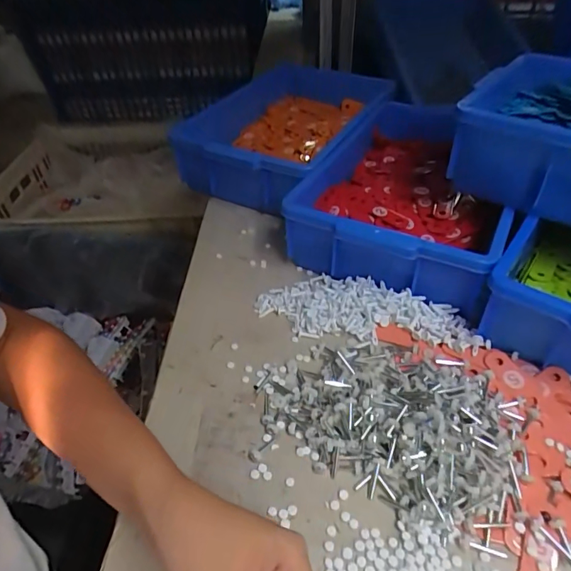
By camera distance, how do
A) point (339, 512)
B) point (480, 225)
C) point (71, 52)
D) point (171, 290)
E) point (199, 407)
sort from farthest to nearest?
point (71, 52) → point (171, 290) → point (480, 225) → point (199, 407) → point (339, 512)

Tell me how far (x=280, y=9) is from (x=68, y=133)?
849mm

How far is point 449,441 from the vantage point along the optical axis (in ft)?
1.18

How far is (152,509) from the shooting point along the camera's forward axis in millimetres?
279

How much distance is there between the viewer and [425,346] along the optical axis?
18.33 inches

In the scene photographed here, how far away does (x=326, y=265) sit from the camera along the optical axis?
537mm

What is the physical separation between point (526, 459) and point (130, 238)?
972 millimetres

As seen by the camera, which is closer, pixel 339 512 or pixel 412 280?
pixel 339 512

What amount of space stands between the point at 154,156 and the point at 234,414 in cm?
124.4

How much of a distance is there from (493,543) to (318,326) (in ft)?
0.81

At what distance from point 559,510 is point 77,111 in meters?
1.72

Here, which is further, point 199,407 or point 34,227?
point 34,227

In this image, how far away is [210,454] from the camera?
0.39 meters

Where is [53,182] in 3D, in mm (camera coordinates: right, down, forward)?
(-798, -355, 1512)

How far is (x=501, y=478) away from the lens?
35.6 cm

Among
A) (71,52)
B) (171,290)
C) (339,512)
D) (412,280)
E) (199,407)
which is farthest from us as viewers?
(71,52)

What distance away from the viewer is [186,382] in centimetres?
44.2

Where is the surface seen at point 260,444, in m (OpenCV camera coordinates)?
(-0.022, 0.143, 0.394)

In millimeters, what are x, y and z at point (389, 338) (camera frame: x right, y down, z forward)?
(113, 58, 480)

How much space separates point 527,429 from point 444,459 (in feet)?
0.29

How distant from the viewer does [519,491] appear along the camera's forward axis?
1.161 feet

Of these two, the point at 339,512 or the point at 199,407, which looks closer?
the point at 339,512

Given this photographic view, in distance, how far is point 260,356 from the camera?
467 millimetres
